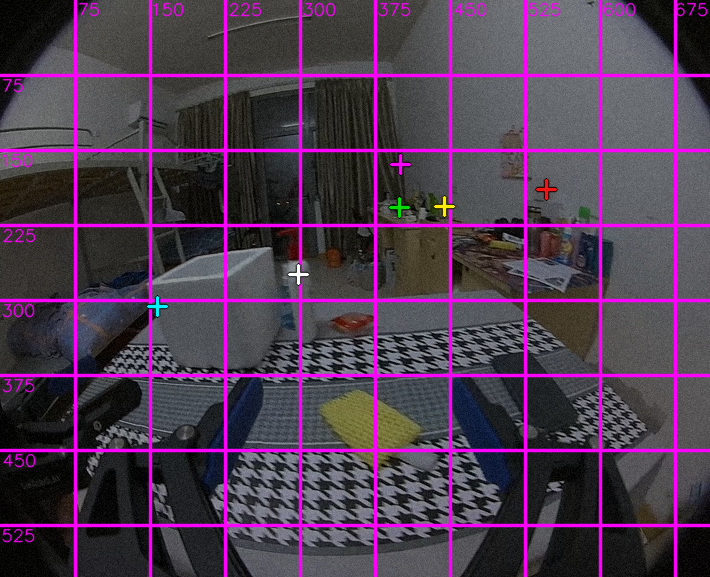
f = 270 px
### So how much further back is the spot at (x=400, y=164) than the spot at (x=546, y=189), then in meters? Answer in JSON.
{"answer_m": 2.43}

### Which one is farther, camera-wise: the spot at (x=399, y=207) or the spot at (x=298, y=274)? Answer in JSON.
{"answer": "spot at (x=399, y=207)"}

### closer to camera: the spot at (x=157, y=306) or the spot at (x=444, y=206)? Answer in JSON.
{"answer": "spot at (x=157, y=306)"}

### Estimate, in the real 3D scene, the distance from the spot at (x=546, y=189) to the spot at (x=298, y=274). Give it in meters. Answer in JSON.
{"answer_m": 1.29}

